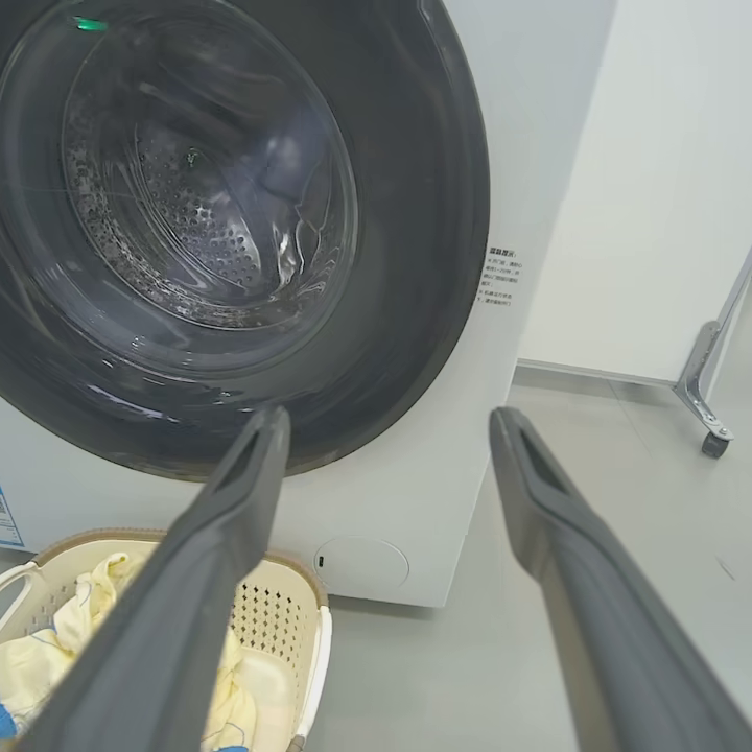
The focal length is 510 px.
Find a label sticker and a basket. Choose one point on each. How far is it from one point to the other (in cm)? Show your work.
Label sticker: at (499, 280), depth ≈ 39.9 cm
Basket: at (281, 614), depth ≈ 53.7 cm
Gap in the image plane ≈ 37.1 cm
Depth gap = 53.7 - 39.9 = 13.8 cm
Straight-line distance = √(gap in the image plane² + depth gap²) = √(37.1² + 13.8²) = 39.6 cm
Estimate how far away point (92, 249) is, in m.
0.454
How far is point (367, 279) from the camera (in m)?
0.390
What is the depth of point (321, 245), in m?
0.418
